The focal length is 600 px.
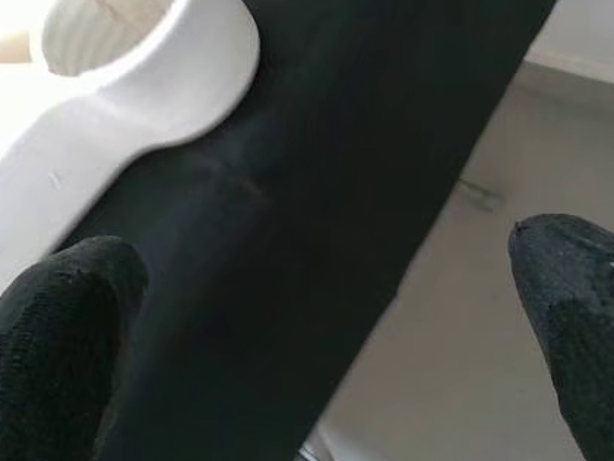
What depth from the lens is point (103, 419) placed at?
84mm

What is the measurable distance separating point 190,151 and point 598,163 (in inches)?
31.09

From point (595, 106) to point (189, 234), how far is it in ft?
2.741

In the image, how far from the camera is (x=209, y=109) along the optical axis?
169 millimetres

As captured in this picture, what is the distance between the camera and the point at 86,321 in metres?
0.077

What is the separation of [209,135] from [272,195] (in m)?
0.026

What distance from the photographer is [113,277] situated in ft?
0.283

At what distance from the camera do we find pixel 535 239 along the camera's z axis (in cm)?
9.2

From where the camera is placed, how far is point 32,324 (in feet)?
0.230

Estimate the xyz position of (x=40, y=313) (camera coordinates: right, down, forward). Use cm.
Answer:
(-3.2, 1.0, 7.2)

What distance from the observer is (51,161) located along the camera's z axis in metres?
0.163

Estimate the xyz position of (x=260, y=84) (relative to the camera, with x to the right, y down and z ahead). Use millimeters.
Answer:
(-13, -43, 172)

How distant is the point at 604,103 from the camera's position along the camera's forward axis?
0.846 m

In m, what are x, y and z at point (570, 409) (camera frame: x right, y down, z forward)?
(0.036, 0.024, 0.083)

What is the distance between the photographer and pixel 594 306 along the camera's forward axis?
76 mm
